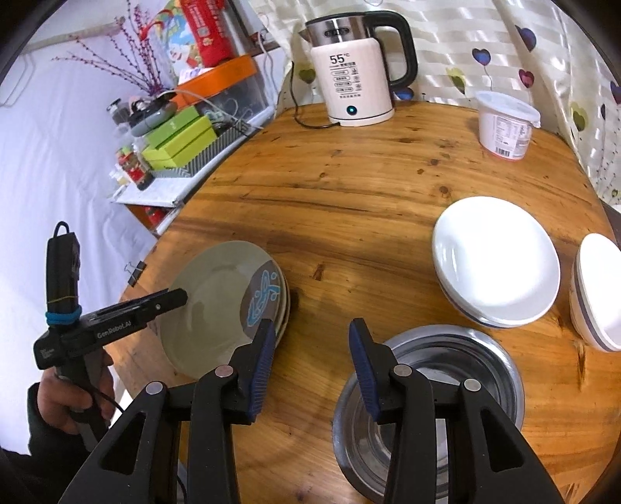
Prompt: Compute the depth of the white electric kettle located at (357,78) in camera coordinates. Answer in centimeters.
Response: 32.7cm

Prompt: Depth reading at pixel (134,110) in centimeters?
Response: 43.2cm

Prompt: From the camera's viewpoint, is the steel bowl located at (488,368) closer in than pixel (257,173)? Yes or no?
Response: yes

Prompt: Find the depth of pixel (506,204). Answer in centimeters.
Response: 14.6cm

Prompt: Determine the additional camera distance of pixel (205,197) over pixel (448,178). Answer in centimeters.
Response: 14.9cm

Prompt: Depth of pixel (185,308) from the viewer in centimeters?
Response: 23.8cm

Prompt: camera to pixel (273,288) distance pls
Answer in centimeters.
Response: 20.7cm

